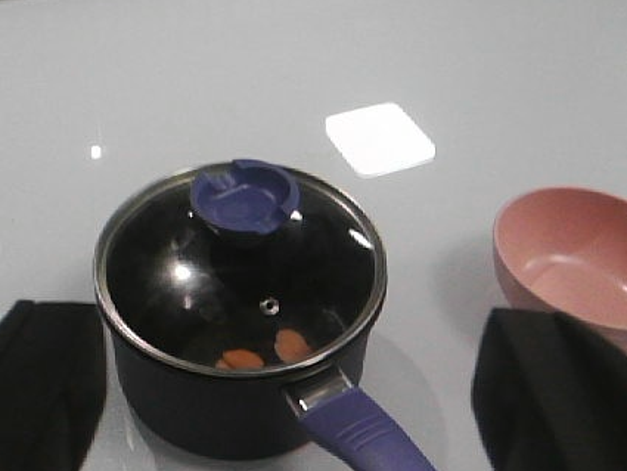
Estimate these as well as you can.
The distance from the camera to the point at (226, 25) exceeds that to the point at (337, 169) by 18 cm.
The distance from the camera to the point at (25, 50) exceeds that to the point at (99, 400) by 64 cm.
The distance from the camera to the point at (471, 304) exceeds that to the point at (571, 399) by 44 cm.
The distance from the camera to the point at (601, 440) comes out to 9 cm.
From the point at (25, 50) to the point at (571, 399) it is 76 cm.
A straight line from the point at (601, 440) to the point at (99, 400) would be 7 cm long.
